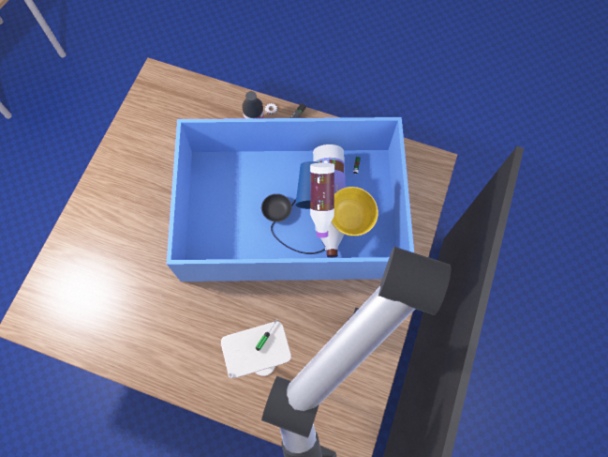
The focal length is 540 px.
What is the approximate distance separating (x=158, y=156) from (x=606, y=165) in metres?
1.907

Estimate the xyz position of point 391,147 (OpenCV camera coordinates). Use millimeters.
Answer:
(251, -232, 1559)

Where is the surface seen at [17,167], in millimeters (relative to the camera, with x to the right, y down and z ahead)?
(-1233, -262, 2323)

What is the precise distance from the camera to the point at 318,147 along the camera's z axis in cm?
152.1

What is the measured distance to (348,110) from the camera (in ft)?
8.005

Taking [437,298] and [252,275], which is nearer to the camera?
[437,298]

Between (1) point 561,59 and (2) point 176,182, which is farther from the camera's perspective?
(1) point 561,59

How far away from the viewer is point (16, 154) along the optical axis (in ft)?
7.692

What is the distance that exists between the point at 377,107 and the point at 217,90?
0.986 meters

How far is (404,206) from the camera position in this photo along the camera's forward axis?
4.549 feet

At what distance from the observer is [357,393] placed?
1.375 metres

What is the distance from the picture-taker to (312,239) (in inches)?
59.38

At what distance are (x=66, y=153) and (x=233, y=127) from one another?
4.003ft

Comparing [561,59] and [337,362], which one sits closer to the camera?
[337,362]

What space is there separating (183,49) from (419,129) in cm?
116.4

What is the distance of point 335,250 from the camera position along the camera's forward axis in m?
1.440

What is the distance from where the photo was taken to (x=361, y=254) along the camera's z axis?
1495mm
